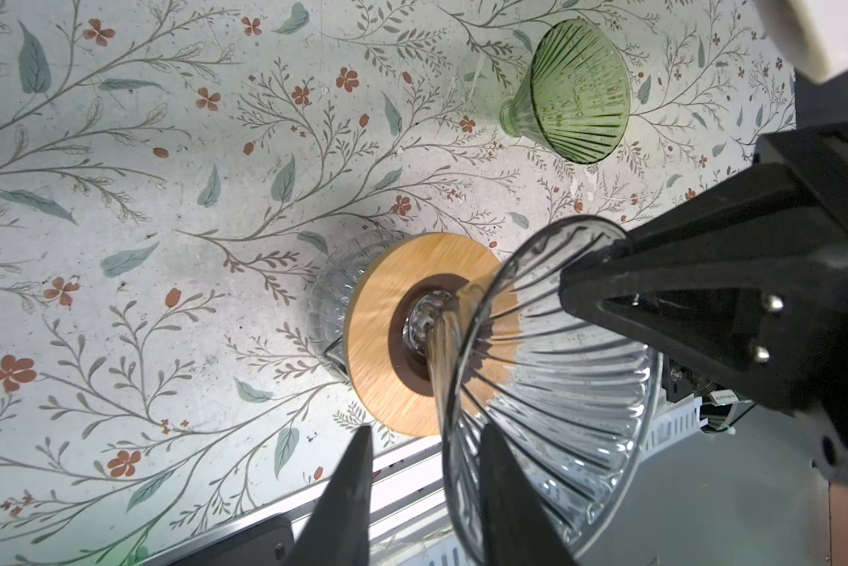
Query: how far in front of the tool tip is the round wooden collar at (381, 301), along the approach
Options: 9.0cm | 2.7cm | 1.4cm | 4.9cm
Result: 9.0cm
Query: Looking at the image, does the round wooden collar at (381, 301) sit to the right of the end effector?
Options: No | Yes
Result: No
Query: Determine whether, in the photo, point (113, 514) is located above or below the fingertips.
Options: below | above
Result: below
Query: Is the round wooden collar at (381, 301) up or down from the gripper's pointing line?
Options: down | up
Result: down
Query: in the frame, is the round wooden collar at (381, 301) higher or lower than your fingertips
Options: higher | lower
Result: higher
